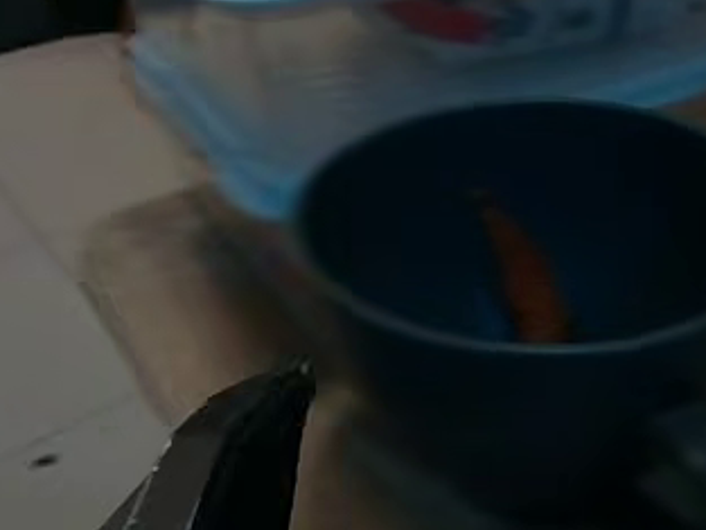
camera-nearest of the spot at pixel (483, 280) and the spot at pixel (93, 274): The spot at pixel (483, 280).
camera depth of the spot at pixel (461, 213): 23.9 cm.
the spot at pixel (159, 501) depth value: 8.1 cm.
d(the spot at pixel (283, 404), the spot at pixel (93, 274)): 23.3 cm.
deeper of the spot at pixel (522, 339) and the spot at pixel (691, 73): The spot at pixel (691, 73).
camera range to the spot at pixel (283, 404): 10.0 cm.
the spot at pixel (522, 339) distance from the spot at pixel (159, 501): 16.5 cm.
